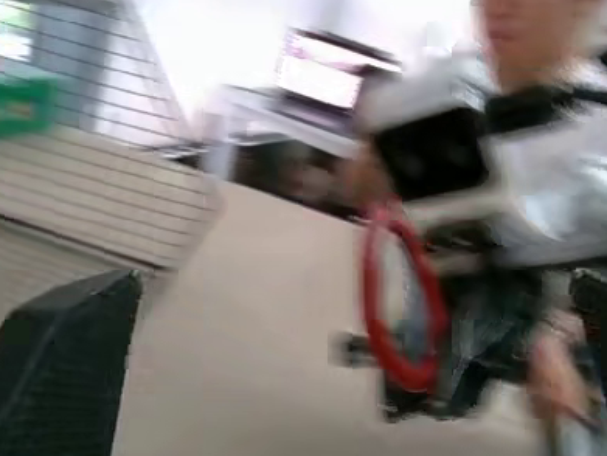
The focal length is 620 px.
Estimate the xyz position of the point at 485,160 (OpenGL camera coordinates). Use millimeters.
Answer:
(64, 24, -217)

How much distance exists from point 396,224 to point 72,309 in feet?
0.493

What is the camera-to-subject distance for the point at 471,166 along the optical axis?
21.7 centimetres

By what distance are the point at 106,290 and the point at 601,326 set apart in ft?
0.242

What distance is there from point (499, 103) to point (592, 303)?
0.566 feet

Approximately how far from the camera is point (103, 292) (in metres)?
0.086

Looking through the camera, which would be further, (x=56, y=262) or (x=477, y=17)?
(x=477, y=17)

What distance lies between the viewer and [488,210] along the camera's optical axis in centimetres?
22.4

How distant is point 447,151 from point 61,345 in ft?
0.552

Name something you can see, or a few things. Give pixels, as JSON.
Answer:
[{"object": "white shirt", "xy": [567, 168]}, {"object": "red ring", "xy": [396, 300]}]

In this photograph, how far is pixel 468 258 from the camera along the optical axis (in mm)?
237

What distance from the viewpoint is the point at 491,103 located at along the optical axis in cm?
25.0

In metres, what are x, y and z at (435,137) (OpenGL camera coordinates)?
(0.045, 0.031, -0.212)

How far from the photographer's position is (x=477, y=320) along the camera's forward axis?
0.775ft

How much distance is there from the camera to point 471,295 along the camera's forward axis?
0.777ft

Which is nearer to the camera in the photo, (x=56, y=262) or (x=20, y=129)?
(x=56, y=262)

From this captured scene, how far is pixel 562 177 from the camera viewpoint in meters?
0.337
